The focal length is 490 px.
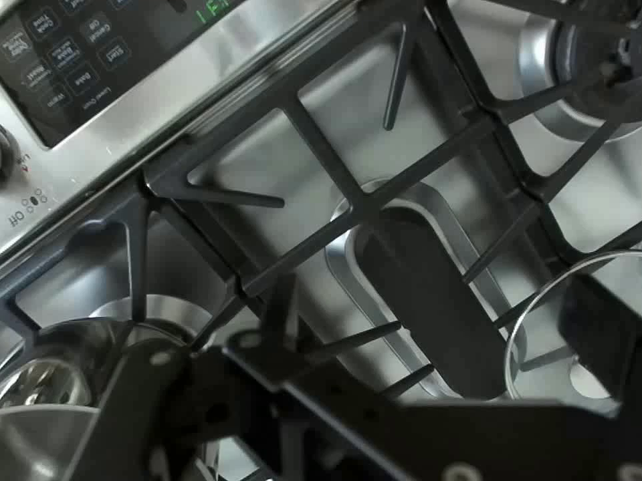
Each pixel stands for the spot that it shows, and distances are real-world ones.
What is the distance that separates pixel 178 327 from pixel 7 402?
119 millimetres

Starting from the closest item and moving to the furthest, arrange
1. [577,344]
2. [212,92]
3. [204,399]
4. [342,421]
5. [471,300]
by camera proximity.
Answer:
[342,421] < [204,399] < [577,344] < [212,92] < [471,300]

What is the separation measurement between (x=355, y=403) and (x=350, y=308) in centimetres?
34.2

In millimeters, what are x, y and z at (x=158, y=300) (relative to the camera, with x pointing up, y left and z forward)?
(-48, 130, 397)

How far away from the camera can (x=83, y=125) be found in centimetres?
32.8

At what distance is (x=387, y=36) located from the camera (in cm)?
31.2

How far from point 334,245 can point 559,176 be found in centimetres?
17.6

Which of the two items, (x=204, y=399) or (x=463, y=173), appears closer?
(x=204, y=399)

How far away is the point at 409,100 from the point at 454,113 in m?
0.034

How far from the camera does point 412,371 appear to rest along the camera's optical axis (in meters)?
0.448

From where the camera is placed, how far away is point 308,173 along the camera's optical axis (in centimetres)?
37.4

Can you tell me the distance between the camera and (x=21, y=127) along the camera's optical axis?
0.328 metres

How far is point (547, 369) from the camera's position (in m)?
0.420

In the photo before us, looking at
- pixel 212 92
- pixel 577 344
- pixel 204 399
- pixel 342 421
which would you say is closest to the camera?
pixel 342 421

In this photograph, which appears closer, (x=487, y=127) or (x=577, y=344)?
(x=577, y=344)

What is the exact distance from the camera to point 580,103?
1.092 feet

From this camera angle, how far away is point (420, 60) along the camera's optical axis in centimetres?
32.8

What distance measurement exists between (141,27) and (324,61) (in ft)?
0.388

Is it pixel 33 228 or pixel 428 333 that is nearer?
pixel 33 228

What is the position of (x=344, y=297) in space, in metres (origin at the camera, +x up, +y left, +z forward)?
(-0.049, -0.021, 0.422)

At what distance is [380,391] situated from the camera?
454 mm

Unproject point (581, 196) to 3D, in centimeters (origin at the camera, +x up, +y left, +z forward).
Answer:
(3.7, -22.2, 41.1)

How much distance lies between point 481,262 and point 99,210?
27.8 cm
